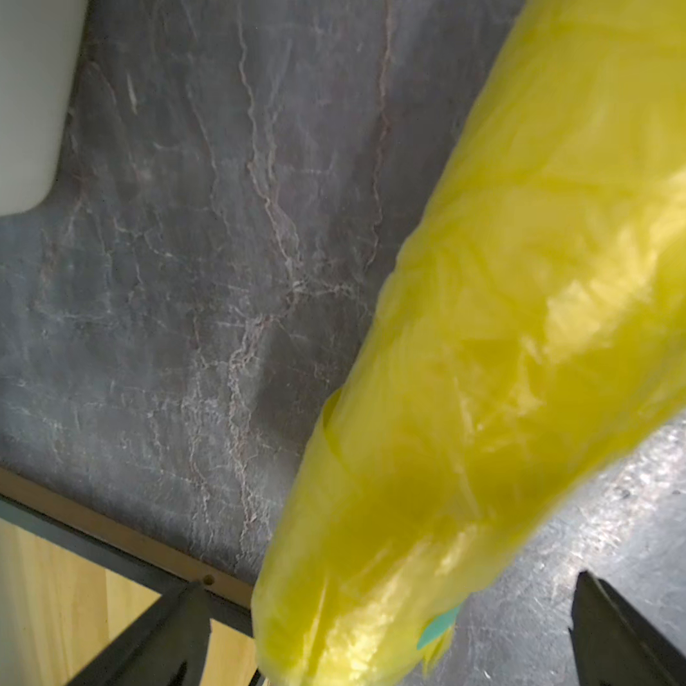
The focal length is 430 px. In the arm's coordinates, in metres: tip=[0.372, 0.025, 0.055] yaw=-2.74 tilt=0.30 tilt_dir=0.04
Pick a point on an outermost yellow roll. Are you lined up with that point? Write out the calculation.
Outermost yellow roll: pixel (665, 132)
Going straight down, the gripper lands at: (385, 620)
Offset right in the image ≈ 0.037 m
Offset up in the image ≈ 0.089 m
Image right, in the arm's axes = (cos(yaw), sin(yaw)) = (cos(-2.74), sin(-2.74)) = (-0.920, -0.391)
Image up, in the arm's axes = (-sin(yaw), cos(yaw)) = (0.391, -0.920)
Move = offset right × image right + offset up × image up = 0.037 × (-0.920, -0.391) + 0.089 × (0.391, -0.920) = (0.001, -0.096) m
Target = tip + move = (0.372, 0.025) + (0.001, -0.096) = (0.373, -0.071) m
Distance to move = √(0.001² + (-0.096)²) = 0.096 m
Lined up (within 0.02 m)? 0.096 ≥ 0.02, so no
